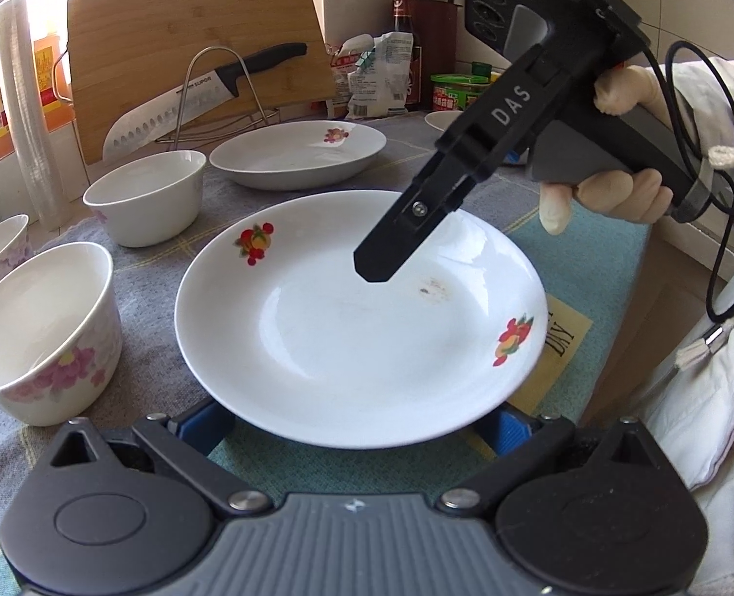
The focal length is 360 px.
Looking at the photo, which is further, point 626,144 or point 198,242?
point 198,242

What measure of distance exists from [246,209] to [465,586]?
0.30 meters

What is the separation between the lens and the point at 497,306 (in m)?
0.18

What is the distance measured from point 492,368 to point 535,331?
23mm

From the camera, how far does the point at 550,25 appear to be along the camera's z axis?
109 mm

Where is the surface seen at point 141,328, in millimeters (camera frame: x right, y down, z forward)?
(-129, 17, 178)

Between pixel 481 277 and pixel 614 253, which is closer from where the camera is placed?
pixel 481 277

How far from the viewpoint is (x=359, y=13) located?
523 millimetres

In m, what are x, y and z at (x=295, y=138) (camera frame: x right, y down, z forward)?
(-0.084, -0.190, 0.396)

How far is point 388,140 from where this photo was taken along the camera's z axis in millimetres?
436

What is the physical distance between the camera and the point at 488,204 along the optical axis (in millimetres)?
302

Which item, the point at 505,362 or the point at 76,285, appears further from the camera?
the point at 76,285

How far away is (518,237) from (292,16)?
43.6 centimetres

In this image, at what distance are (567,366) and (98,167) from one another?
55.0 centimetres

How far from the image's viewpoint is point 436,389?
0.14 m

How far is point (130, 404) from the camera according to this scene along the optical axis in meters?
0.14

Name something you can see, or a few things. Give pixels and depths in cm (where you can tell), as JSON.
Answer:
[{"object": "grey cloth", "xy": [485, 194], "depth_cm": 31.7}, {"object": "flowered bowl", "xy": [38, 331]}]

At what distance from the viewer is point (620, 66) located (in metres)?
0.12
